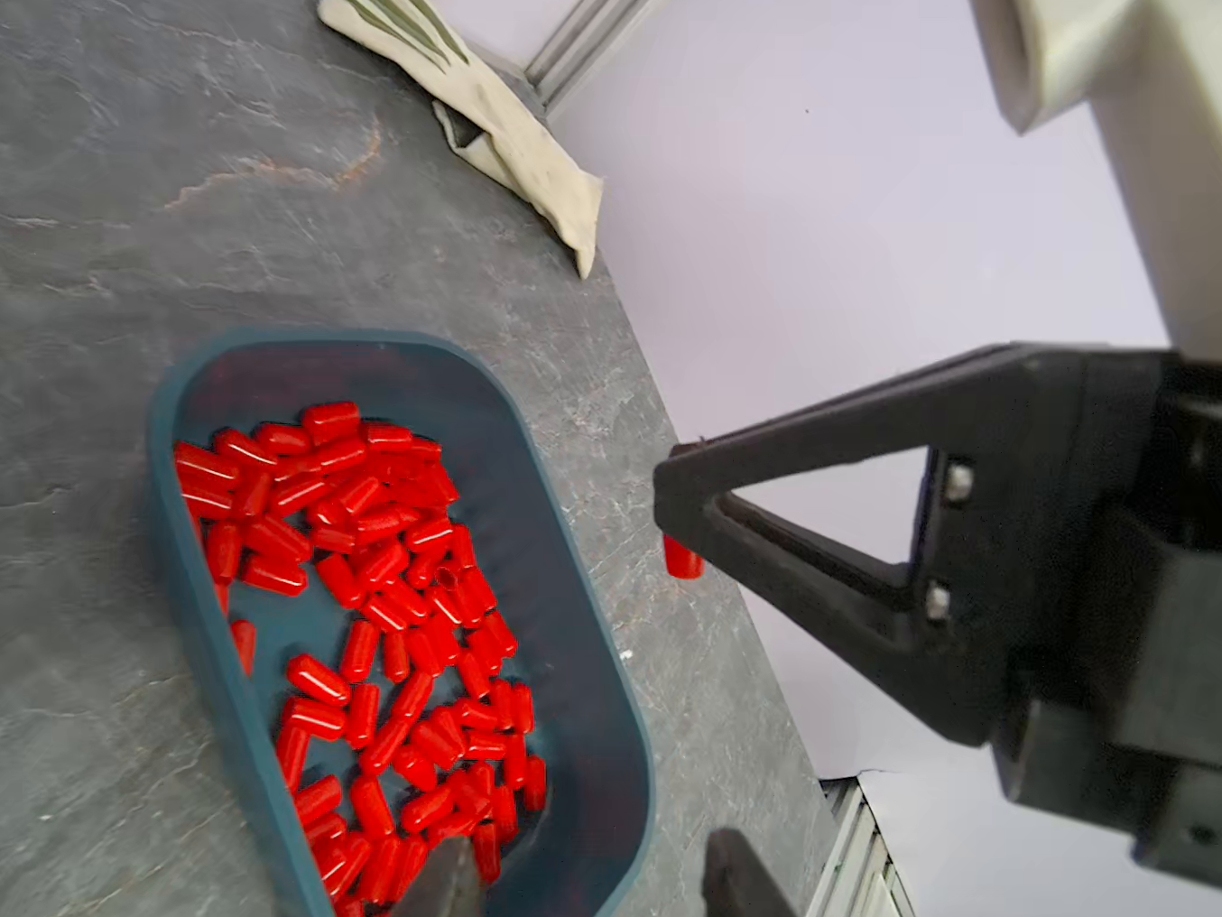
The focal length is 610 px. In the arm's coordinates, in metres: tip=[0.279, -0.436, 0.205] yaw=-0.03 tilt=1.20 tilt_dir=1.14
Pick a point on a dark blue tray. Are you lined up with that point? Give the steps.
Dark blue tray: pixel (412, 380)
Where the gripper would land if lowered vertically: (190, 904)
Gap right in the image ≈ 0.019 m
Gap up in the image ≈ 0.203 m
Image right, in the arm's axes = (cos(yaw), sin(yaw)) = (cos(-0.03), sin(-0.03)) = (1.000, -0.030)
Image up, in the arm's axes = (-sin(yaw), cos(yaw)) = (0.030, 1.000)
Move = gap right · image right + gap up · image up = 0.019 · (1.000, -0.030) + 0.203 · (0.030, 1.000) = (0.025, 0.202) m
New position = tip + move = (0.279, -0.436) + (0.025, 0.202) = (0.304, -0.234) m
Length of the move = √(0.025² + 0.202²) = 0.204 m
Lined up (within 0.02 m)? 0.204 ≥ 0.02, so no
